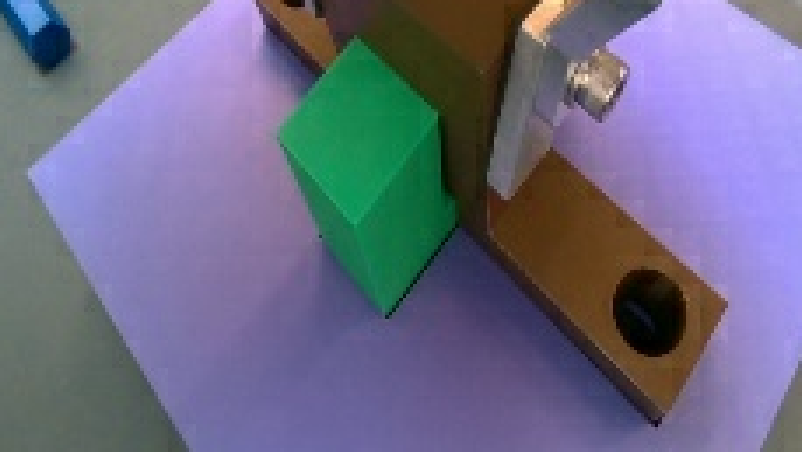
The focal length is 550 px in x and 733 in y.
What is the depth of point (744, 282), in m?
0.173
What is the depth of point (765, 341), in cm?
16.5
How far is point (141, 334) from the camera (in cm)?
17.8
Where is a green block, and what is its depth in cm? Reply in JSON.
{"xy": [362, 148], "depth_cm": 13.8}
